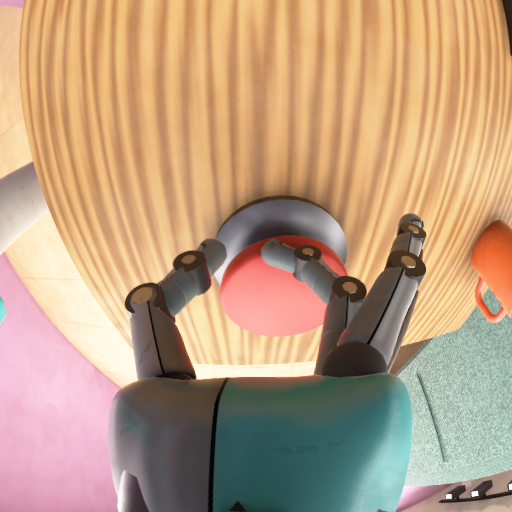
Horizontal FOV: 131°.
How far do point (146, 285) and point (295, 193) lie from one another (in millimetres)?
114

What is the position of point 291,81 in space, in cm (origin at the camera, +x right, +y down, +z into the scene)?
(2.2, -10.6, 10.6)

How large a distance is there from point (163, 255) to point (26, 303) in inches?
101.48

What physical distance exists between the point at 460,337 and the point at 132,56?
1.344 metres

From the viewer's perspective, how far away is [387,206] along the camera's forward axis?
156 millimetres

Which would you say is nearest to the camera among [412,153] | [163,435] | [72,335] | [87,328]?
[163,435]

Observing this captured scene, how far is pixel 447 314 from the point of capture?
260 millimetres

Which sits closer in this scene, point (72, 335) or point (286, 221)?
point (286, 221)

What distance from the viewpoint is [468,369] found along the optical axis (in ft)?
1.986

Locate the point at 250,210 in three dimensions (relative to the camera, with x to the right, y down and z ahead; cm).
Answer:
(-0.4, -3.1, 15.0)

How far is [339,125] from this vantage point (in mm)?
122

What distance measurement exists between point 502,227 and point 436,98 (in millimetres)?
176

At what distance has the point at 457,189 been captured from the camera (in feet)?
0.463

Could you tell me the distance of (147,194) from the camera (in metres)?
0.149

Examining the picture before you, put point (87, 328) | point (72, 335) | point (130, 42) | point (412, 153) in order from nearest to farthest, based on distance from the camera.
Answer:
point (130, 42)
point (412, 153)
point (87, 328)
point (72, 335)

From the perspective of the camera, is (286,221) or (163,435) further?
(286,221)

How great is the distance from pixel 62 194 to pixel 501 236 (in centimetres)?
44.6

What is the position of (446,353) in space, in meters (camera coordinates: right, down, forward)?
(0.996, 0.510, 0.787)

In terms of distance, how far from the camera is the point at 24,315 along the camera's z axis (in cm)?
131.0

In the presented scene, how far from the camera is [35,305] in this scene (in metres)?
1.487

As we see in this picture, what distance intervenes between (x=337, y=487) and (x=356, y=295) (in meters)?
0.070

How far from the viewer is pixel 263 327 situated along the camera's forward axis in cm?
16.4

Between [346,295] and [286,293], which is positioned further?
[286,293]
